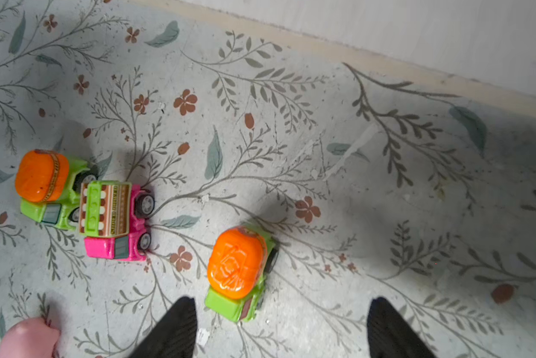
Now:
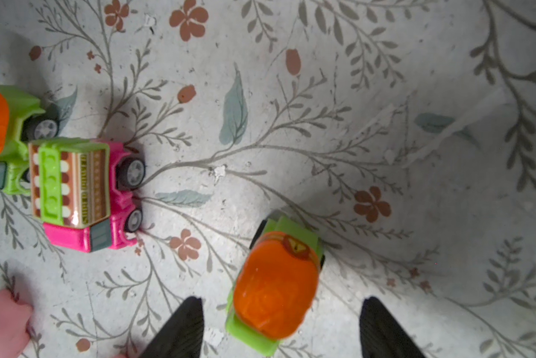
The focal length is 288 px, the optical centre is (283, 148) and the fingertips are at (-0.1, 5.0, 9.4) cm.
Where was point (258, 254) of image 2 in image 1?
[221, 238]
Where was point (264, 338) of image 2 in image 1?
[227, 300]
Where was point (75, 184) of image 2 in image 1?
[108, 206]
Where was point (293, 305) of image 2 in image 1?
[245, 267]
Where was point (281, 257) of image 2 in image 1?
[236, 237]
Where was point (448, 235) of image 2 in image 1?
[360, 225]
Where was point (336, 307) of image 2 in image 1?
[291, 295]
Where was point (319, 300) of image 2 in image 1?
[278, 290]
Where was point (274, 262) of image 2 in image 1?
[232, 240]
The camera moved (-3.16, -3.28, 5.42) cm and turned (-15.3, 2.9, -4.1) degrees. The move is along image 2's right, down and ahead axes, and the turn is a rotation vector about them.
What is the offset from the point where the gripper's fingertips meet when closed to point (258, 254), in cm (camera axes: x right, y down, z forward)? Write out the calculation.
In image 1: (221, 238)
Lens distortion: small
With the camera's turn undone = (221, 238) rotated by (15.3, -2.9, 4.1) degrees = (205, 154)
Shift in y = 154 - 254 = -100 px
Pixels from centre = 154 - 148 = 6 px
Depth = (focal length * move down - pixels from centre * move ahead) / shift = (288 * (-3.28) - 6 * 5.42) / (-100) = (-944.64 - 32.52) / (-100) = -977.16 / (-100) = 9.8 cm
Right of the camera ≈ -0.8 cm
Down from the camera ≈ 3.4 cm
From the fingertips = (right, down, depth) - fingertips = (-0.8, 3.4, 9.8) - (-0.1, 5.0, 9.4) = (-0.7, -1.6, 0.4) cm
Between the fingers? maybe
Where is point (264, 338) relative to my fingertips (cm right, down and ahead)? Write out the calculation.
In image 1: (227, 300)
Lens distortion: small
With the camera's turn undone = (227, 300) rotated by (15.3, -2.9, 4.1) degrees = (210, 209)
Shift in y = 209 - 338 = -129 px
Pixels from centre = 209 - 148 = 61 px
Depth = (focal length * move down - pixels from centre * move ahead) / shift = (288 * (-3.28) - 61 * 5.42) / (-129) = (-944.64 - 330.62) / (-129) = -1275.26 / (-129) = 9.9 cm
Right of the camera ≈ -0.6 cm
Down from the camera ≈ 6.1 cm
From the fingertips = (right, down, depth) - fingertips = (-0.6, 6.1, 9.9) - (-0.1, 5.0, 9.4) = (-0.5, 1.1, 0.5) cm
Between the fingers? maybe
